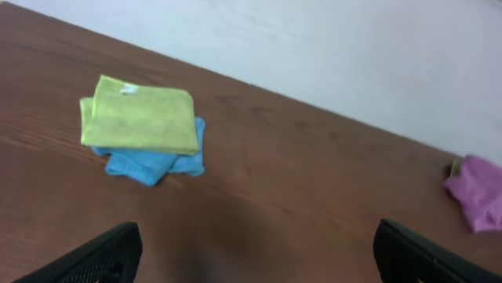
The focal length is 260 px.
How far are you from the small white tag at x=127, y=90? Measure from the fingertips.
38.9 cm
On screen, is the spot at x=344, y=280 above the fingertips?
no
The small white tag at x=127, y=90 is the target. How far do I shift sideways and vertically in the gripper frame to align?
left: 20.2 cm; down: 3.3 cm
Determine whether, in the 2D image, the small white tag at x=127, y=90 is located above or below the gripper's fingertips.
above
